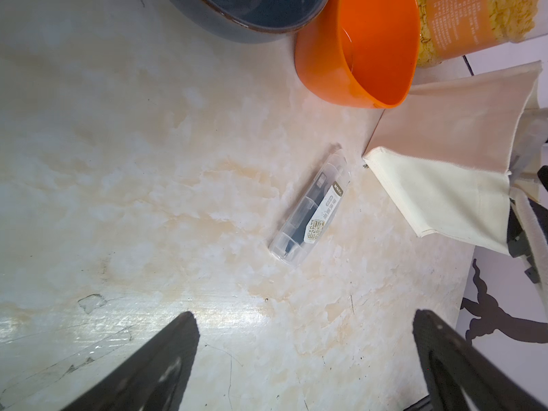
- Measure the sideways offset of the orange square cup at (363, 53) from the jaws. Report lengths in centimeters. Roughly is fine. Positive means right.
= 7
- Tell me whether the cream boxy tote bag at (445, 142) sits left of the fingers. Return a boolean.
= False
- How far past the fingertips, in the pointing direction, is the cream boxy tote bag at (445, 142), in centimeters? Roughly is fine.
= 18
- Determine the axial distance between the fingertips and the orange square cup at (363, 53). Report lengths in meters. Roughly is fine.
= 0.24
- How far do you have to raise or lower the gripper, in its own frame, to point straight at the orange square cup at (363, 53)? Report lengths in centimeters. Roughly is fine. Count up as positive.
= 11
